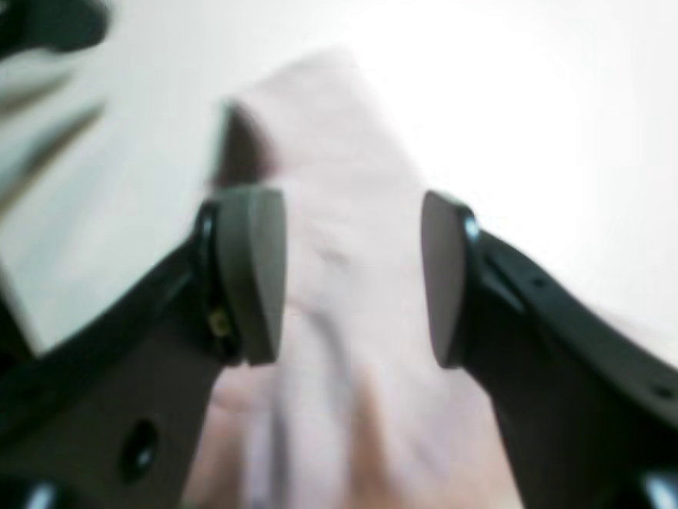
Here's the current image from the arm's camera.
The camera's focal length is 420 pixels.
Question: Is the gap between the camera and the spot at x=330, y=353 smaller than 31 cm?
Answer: Yes.

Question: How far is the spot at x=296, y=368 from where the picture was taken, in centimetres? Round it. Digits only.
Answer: 22

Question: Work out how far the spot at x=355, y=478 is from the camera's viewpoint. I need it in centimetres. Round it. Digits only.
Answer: 21

